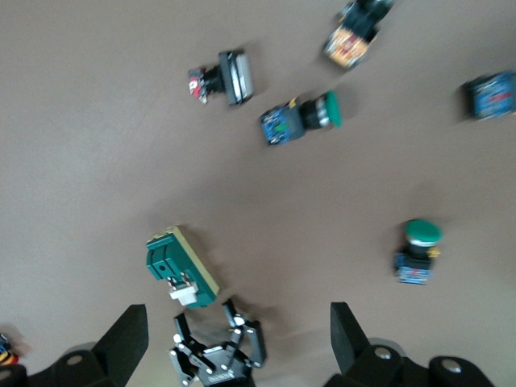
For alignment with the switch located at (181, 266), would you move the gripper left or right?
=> Left.
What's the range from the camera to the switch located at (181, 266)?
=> About 40.8cm.
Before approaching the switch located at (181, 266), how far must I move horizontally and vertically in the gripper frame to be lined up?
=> 8.9cm to the left / 6.2cm down.
